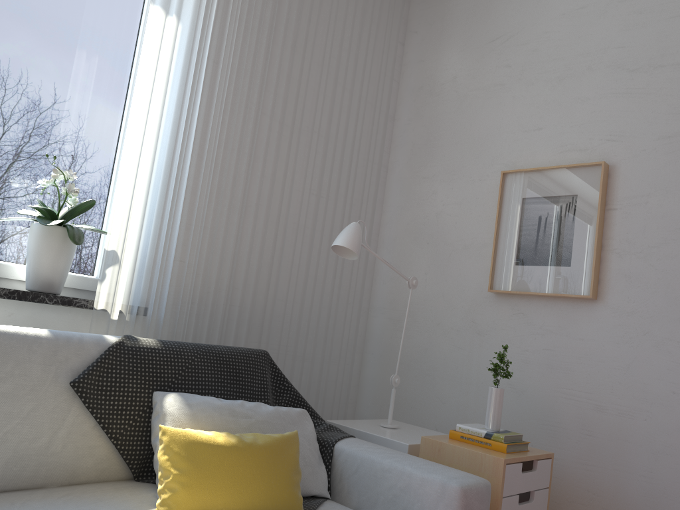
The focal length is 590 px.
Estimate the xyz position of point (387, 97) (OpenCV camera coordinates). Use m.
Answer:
(0.23, -0.82, 2.89)

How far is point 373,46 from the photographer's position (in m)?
2.80

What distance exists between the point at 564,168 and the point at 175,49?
154 cm

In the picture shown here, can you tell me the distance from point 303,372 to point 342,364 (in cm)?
23

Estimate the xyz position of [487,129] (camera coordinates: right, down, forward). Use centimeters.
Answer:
(67, -62, 267)

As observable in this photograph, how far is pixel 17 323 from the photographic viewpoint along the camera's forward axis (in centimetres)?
180

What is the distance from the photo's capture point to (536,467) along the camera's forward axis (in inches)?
74.7

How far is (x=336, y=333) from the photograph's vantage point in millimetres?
2709

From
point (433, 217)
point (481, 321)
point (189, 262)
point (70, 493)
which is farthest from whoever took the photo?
point (433, 217)

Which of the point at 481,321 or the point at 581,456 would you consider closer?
the point at 581,456

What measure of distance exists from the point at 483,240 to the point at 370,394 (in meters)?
0.92

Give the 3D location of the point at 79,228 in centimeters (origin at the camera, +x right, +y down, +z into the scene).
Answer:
(-86, -12, 193)

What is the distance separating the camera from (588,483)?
2.12m

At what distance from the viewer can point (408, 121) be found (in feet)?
9.86

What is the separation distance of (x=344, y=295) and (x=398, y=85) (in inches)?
46.5

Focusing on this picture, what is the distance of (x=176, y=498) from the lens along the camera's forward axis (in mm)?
1361

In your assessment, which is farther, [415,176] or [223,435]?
[415,176]

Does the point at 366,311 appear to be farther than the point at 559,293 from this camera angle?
Yes

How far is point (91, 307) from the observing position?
1925 millimetres

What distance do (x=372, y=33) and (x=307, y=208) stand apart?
960 mm

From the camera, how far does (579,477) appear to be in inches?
84.2

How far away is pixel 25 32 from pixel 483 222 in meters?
1.91

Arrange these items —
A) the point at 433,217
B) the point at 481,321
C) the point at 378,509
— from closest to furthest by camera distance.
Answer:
the point at 378,509 < the point at 481,321 < the point at 433,217
